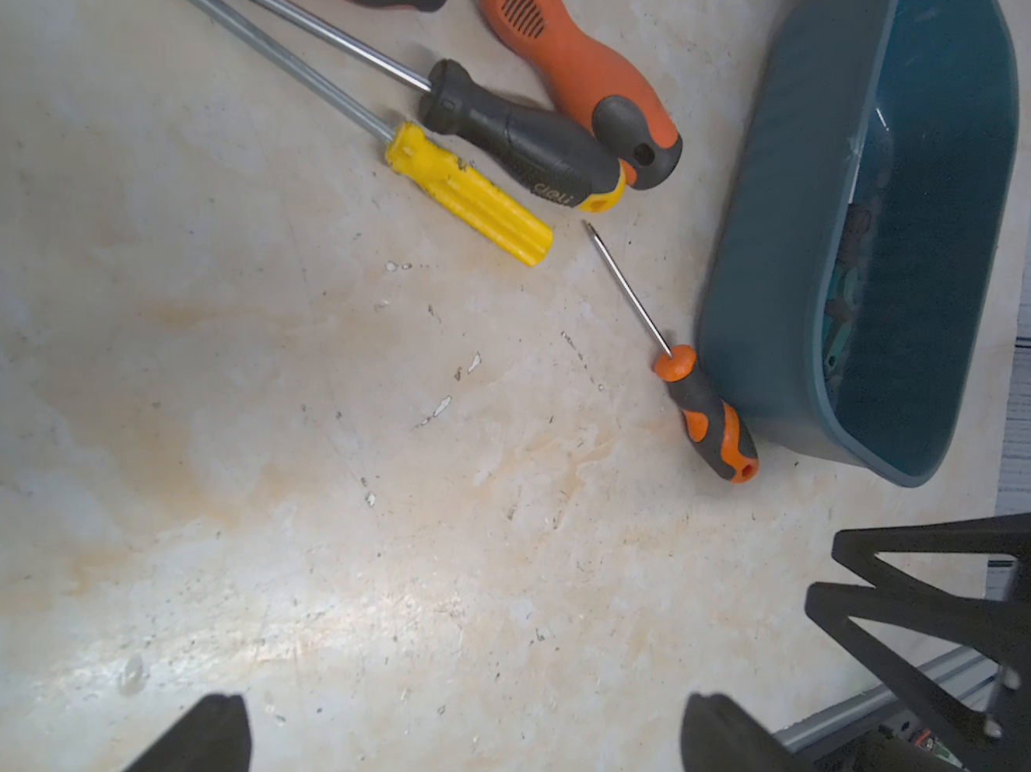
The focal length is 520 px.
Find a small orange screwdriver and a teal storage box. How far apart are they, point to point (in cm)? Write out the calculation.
Small orange screwdriver: pixel (720, 435), depth ≈ 25.5 cm
Teal storage box: pixel (839, 322), depth ≈ 31.8 cm
Difference in the image plane ≈ 12.2 cm
Depth difference = 31.8 − 25.5 = 6.3 cm
Distance = √(difference in the image plane² + depth difference²) = √(12.2² + 6.3²) = 13.7 cm
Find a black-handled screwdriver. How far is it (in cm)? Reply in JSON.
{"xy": [543, 147], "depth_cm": 19.0}
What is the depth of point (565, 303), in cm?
22.9
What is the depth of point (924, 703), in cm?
18.7
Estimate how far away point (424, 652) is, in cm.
20.6
